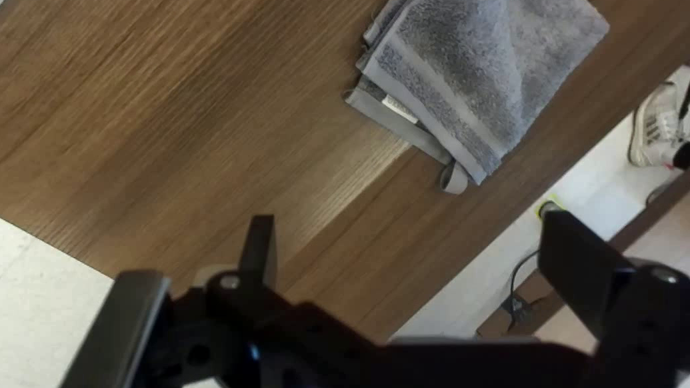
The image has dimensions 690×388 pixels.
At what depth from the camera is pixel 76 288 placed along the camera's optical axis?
126.4 cm

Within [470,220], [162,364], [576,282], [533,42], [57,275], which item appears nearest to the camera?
[162,364]

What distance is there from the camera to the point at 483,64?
40.7 cm

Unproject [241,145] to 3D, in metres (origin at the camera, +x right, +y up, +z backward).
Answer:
(-0.083, 0.039, -0.389)

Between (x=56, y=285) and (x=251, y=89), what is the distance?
3.740 ft

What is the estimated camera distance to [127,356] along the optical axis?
88 millimetres

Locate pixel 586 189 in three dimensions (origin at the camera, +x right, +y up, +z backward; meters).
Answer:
(0.839, 0.018, -1.732)

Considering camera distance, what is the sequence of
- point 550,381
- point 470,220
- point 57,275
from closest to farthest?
point 550,381 → point 470,220 → point 57,275

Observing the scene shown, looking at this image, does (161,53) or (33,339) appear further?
(33,339)

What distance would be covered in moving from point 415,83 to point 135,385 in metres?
0.360

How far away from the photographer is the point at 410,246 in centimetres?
50.5

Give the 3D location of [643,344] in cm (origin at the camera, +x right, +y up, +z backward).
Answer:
(5.2, -2.6, -8.9)

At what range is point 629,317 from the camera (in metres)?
0.097

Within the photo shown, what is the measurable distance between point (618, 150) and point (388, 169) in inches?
60.29

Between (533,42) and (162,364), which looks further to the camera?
(533,42)

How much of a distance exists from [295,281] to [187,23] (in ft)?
0.842

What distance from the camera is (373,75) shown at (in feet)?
1.274

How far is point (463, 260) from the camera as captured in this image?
53.8cm

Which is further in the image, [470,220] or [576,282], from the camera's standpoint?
[470,220]

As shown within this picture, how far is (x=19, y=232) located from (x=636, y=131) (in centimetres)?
184.6

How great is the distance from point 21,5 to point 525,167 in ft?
1.462

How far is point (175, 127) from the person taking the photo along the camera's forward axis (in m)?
0.363

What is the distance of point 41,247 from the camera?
117.2cm
